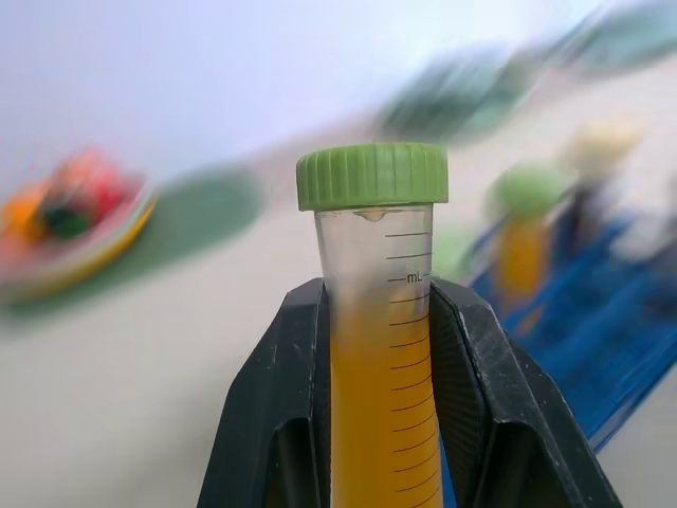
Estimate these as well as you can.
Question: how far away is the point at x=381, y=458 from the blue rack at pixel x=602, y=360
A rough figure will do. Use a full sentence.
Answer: A straight line from the blue rack at pixel x=602, y=360 to the point at x=381, y=458 would be 17 centimetres long.

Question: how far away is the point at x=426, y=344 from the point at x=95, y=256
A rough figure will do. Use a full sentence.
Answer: A straight line from the point at x=95, y=256 to the point at x=426, y=344 would be 47 centimetres long.

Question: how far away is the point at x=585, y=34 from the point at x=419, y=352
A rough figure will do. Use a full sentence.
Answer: A straight line from the point at x=419, y=352 to the point at x=585, y=34 would be 79 centimetres long.

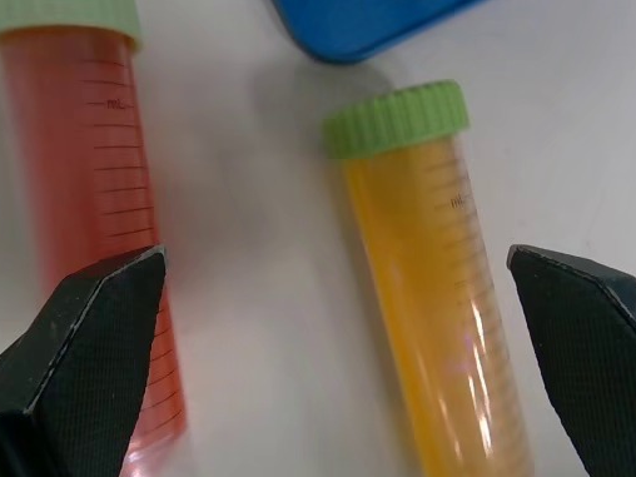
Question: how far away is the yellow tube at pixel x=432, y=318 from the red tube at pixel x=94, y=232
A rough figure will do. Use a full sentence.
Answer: A straight line from the red tube at pixel x=94, y=232 to the yellow tube at pixel x=432, y=318 would be 8 centimetres long.

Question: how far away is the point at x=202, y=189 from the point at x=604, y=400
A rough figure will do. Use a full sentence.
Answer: A straight line from the point at x=604, y=400 to the point at x=202, y=189 would be 10 centimetres long.

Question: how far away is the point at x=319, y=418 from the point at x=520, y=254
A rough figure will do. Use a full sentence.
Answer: A straight line from the point at x=520, y=254 to the point at x=319, y=418 would be 7 centimetres long.

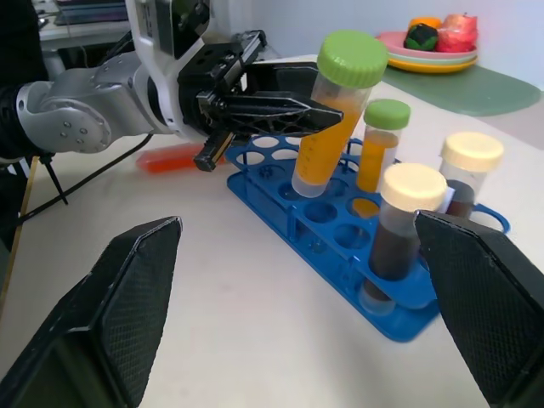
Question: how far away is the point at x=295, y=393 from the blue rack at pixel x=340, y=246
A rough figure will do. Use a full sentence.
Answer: A straight line from the blue rack at pixel x=340, y=246 to the point at x=295, y=393 would be 10 centimetres long.

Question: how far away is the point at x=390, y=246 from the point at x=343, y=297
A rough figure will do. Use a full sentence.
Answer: A straight line from the point at x=343, y=297 to the point at x=390, y=246 would be 8 centimetres long.

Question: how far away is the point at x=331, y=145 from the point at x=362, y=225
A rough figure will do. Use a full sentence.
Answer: A straight line from the point at x=362, y=225 to the point at x=331, y=145 would be 8 centimetres long.

